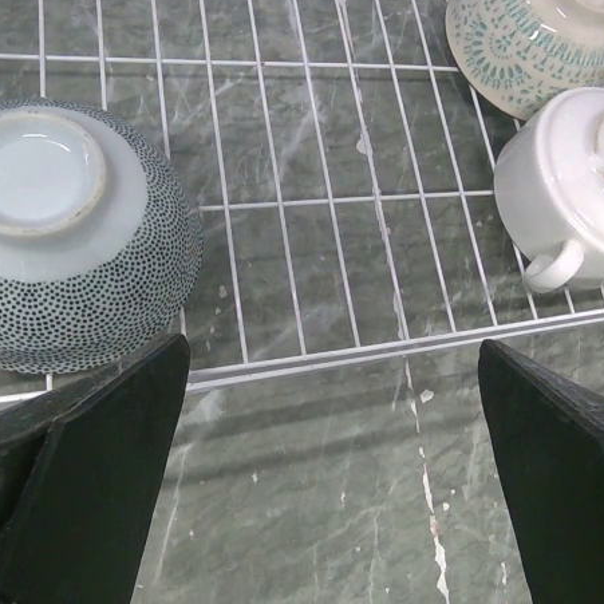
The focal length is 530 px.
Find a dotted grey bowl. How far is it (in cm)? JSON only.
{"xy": [46, 236], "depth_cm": 17.0}
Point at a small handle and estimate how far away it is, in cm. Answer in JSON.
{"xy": [556, 268], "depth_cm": 25.6}
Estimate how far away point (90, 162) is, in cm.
18.4
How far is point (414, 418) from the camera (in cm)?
29.4
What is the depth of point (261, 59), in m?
0.338
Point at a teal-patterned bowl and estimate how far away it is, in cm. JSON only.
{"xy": [533, 30], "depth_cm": 28.7}
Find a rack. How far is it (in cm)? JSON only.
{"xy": [314, 202], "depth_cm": 31.6}
